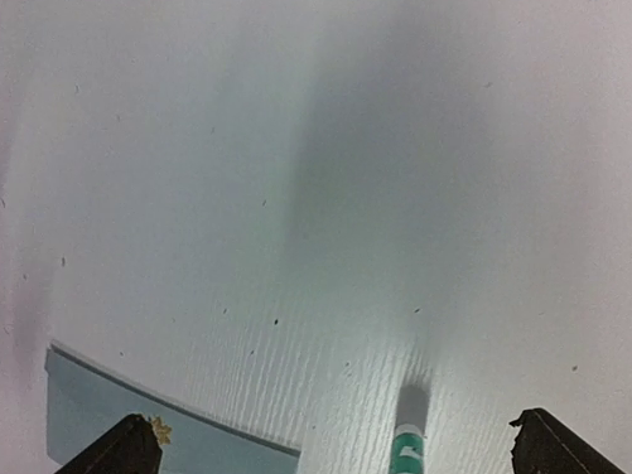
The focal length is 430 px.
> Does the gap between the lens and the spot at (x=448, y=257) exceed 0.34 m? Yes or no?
no
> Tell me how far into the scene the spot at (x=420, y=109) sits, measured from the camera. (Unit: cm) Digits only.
25
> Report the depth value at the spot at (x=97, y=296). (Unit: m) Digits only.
0.30
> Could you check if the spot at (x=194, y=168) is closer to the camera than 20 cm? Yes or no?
no
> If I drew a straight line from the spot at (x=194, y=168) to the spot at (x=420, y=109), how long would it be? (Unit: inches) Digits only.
6
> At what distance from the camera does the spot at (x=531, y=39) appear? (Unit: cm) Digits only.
23
